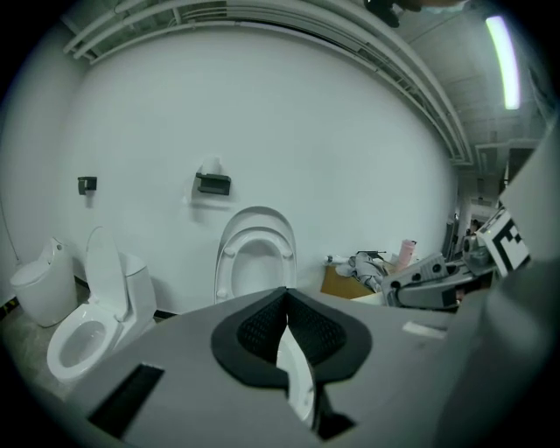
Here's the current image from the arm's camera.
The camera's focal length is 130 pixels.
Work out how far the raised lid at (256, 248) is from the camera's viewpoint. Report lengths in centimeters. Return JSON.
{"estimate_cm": 60.6}

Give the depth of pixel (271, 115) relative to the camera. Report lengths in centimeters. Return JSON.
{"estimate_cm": 69.6}

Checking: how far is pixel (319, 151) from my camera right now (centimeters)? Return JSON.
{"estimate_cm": 80.1}

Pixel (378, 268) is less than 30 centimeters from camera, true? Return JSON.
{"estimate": false}

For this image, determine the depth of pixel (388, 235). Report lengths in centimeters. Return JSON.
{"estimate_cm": 106.2}

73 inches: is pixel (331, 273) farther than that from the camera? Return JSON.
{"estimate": false}

